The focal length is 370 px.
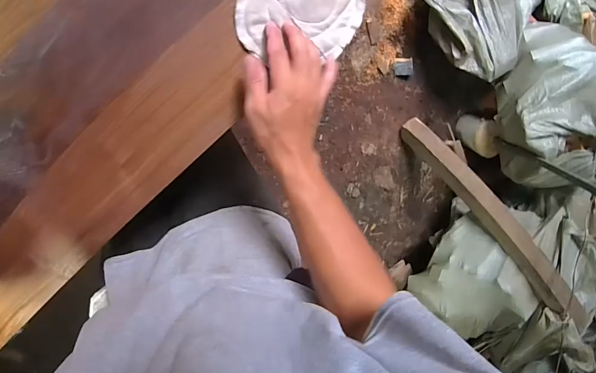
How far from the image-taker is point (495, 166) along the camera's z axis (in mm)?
1777

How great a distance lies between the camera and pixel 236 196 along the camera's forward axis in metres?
0.613

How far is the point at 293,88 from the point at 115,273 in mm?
378

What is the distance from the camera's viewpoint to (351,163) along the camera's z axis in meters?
1.620

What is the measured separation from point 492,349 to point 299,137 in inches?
66.09

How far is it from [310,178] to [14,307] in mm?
485

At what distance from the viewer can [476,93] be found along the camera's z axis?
5.464 ft

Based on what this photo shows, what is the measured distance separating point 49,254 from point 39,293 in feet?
0.273

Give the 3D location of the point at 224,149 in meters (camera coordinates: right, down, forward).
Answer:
(-0.127, -0.064, 0.637)

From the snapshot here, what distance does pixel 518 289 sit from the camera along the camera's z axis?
1.285m

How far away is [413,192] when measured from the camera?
1.837 metres

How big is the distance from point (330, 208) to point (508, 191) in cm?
179.3

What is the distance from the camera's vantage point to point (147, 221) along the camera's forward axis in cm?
60.5

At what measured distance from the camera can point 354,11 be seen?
0.449m

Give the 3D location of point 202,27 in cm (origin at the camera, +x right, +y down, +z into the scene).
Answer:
(-10.2, -18.1, 38.7)

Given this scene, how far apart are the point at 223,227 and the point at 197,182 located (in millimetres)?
126

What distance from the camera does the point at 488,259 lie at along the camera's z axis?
1318 millimetres

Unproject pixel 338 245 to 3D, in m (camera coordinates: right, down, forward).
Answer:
(0.045, 0.064, 0.409)
